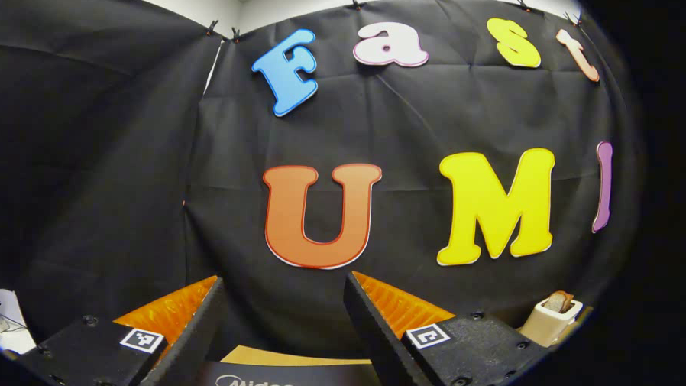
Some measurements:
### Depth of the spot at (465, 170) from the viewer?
50.7 centimetres.

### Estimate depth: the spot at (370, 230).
54.8 centimetres.

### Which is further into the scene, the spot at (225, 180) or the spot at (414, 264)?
The spot at (225, 180).

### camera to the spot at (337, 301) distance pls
52.2 centimetres.

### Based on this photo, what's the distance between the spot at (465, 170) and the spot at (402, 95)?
26.1 centimetres.

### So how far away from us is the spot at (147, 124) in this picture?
52.1 centimetres.

